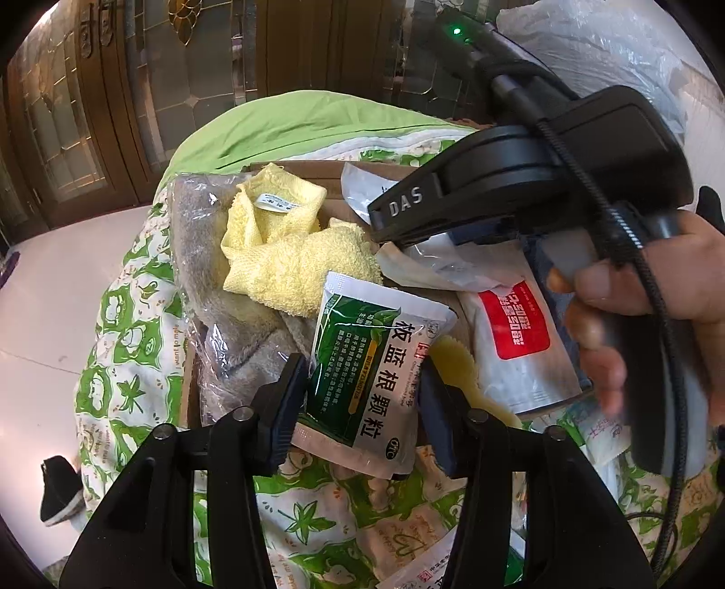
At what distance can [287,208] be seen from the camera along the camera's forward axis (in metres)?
0.156

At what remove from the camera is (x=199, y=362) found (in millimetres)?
114

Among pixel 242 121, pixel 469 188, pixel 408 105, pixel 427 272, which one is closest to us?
pixel 469 188

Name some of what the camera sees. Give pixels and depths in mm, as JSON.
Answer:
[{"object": "cardboard box", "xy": [294, 166], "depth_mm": 207}, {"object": "red-label pouch", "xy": [516, 335], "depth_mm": 153}, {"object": "green herbal sachet", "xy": [366, 363], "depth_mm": 108}]

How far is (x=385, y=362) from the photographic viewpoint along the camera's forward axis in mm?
107

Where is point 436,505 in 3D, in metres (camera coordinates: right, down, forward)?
(0.045, 0.123, 0.126)

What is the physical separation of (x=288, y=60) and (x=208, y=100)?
31.1 centimetres

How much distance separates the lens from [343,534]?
0.357 ft

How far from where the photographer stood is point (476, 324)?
0.166 metres

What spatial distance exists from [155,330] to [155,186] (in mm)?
1140

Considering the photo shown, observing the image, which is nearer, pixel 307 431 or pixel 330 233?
pixel 307 431

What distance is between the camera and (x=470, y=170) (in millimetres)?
68

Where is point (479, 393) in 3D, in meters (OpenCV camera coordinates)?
(0.059, 0.048, 0.123)

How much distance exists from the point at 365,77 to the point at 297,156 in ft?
2.356

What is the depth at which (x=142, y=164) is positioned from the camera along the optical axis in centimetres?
77.9

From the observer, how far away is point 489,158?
0.204ft

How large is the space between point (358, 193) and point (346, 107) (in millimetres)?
169

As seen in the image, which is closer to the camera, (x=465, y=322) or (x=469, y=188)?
(x=469, y=188)
